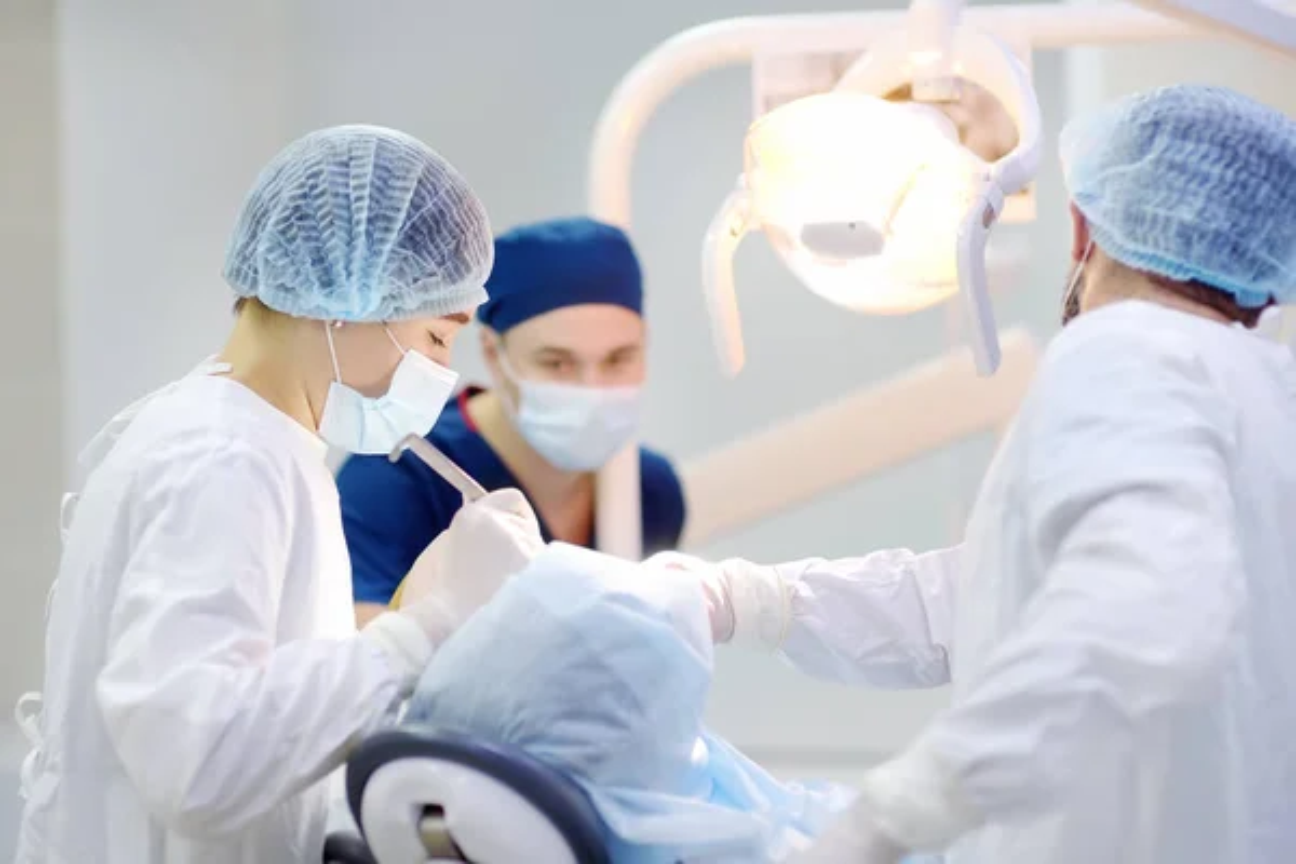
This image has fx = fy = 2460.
camera range to the mesh hairnet cap seen at (361,232):
207 centimeters.
nearer the camera, the white glove seen at (456,577) or the person in blue scrubs seen at (528,409):
The white glove.
the white surgical mask seen at (385,409) camera distance:
220 centimeters.
depth at the surgical light seen at (880,189):
225 centimeters.
